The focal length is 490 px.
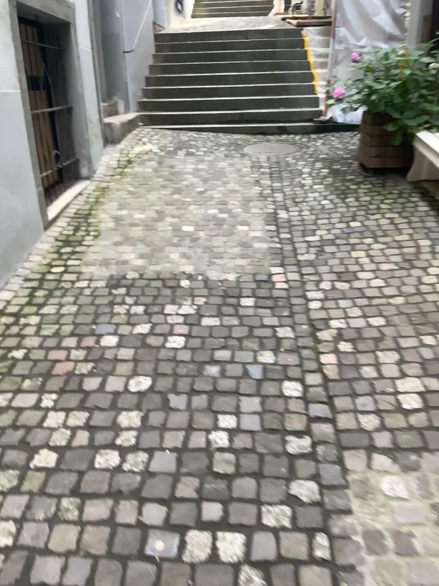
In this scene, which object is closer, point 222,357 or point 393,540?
point 393,540

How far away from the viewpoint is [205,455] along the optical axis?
183 centimetres

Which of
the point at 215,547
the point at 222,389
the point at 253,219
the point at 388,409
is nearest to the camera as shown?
the point at 215,547

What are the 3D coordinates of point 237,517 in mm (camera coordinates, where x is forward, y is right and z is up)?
(1590, 63, -750)

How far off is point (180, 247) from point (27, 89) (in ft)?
6.01

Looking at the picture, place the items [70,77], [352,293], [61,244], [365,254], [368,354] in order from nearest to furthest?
[368,354] < [352,293] < [365,254] < [61,244] < [70,77]

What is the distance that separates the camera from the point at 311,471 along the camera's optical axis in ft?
5.81

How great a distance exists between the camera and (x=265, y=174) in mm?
4855

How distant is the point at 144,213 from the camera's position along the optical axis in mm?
4086

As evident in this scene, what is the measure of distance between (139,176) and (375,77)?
2.41 metres

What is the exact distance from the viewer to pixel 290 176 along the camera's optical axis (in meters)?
4.75

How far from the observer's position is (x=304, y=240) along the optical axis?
3.54 metres

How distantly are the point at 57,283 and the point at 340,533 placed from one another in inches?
84.4

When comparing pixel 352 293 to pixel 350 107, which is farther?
pixel 350 107

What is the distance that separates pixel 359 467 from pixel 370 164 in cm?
335

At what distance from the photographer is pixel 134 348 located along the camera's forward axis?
2.41 metres

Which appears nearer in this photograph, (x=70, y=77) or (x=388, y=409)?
(x=388, y=409)

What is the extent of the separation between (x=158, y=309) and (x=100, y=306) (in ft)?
1.07

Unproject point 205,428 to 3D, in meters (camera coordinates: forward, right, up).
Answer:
(1.95, -0.05, -0.56)

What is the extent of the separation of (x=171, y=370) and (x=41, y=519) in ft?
2.78

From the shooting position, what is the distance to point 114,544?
1.51 meters

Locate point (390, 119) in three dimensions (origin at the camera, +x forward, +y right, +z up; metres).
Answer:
(4.32, 1.52, 1.48)

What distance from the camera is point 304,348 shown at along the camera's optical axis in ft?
7.91
